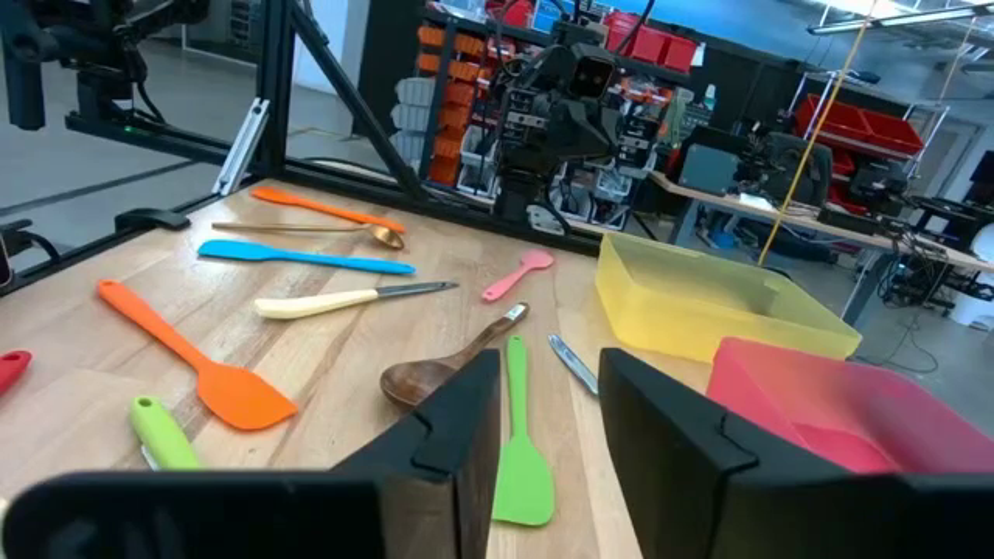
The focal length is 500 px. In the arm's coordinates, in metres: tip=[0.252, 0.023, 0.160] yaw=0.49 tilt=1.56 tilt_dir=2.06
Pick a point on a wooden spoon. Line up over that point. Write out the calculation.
Wooden spoon: pixel (412, 379)
Where the gripper would land: below the image
Offset right in the image ≈ -0.039 m
Offset up in the image ≈ 0.200 m
Image right, in the arm's axes = (cos(yaw), sin(yaw)) = (cos(0.49), sin(0.49)) = (0.882, 0.471)
Image up, in the arm's axes = (-sin(yaw), cos(yaw)) = (-0.471, 0.882)
Move = offset right × image right + offset up × image up = -0.039 × (0.882, 0.471) + 0.200 × (-0.471, 0.882) = (-0.129, 0.158) m
Goal = tip + move = (0.252, 0.023) + (-0.129, 0.158) = (0.123, 0.181) m
Distance to move = √((-0.129)² + 0.158²) = 0.204 m
Lined up to begin with (within 0.02 m)? 0.204 ≥ 0.02, so no
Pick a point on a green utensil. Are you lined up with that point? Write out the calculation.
Green utensil: pixel (166, 449)
Where the gripper would land: below the image
Offset right in the image ≈ -0.152 m
Offset up in the image ≈ 0.113 m
Image right, in the arm's axes = (cos(yaw), sin(yaw)) = (cos(0.49), sin(0.49)) = (0.882, 0.471)
Image up, in the arm's axes = (-sin(yaw), cos(yaw)) = (-0.471, 0.882)
Move = offset right × image right + offset up × image up = -0.152 × (0.882, 0.471) + 0.113 × (-0.471, 0.882) = (-0.187, 0.028) m
Goal = tip + move = (0.252, 0.023) + (-0.187, 0.028) = (0.065, 0.051) m
Distance to move = √((-0.187)² + 0.028²) = 0.189 m
Lined up (within 0.02 m)? 0.189 ≥ 0.02, so no
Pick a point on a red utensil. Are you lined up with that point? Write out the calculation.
Red utensil: pixel (16, 362)
Where the gripper would land: below the image
Offset right in the image ≈ -0.260 m
Offset up in the image ≈ 0.152 m
Image right, in the arm's axes = (cos(yaw), sin(yaw)) = (cos(0.49), sin(0.49)) = (0.882, 0.471)
Image up, in the arm's axes = (-sin(yaw), cos(yaw)) = (-0.471, 0.882)
Move = offset right × image right + offset up × image up = -0.260 × (0.882, 0.471) + 0.152 × (-0.471, 0.882) = (-0.301, 0.012) m
Goal = tip + move = (0.252, 0.023) + (-0.301, 0.012) = (-0.049, 0.035) m
Distance to move = √((-0.301)² + 0.012²) = 0.301 m
Lined up (within 0.02 m)? 0.301 ≥ 0.02, so no
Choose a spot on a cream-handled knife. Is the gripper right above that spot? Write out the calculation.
Cream-handled knife: pixel (284, 309)
Where the gripper would land: below the image
Offset right in the image ≈ -0.154 m
Offset up in the image ≈ 0.269 m
Image right, in the arm's axes = (cos(yaw), sin(yaw)) = (cos(0.49), sin(0.49)) = (0.882, 0.471)
Image up, in the arm's axes = (-sin(yaw), cos(yaw)) = (-0.471, 0.882)
Move = offset right × image right + offset up × image up = -0.154 × (0.882, 0.471) + 0.269 × (-0.471, 0.882) = (-0.263, 0.165) m
Goal = tip + move = (0.252, 0.023) + (-0.263, 0.165) = (-0.011, 0.188) m
Distance to move = √((-0.263)² + 0.165²) = 0.310 m
Lined up (within 0.02 m)? 0.310 ≥ 0.02, so no
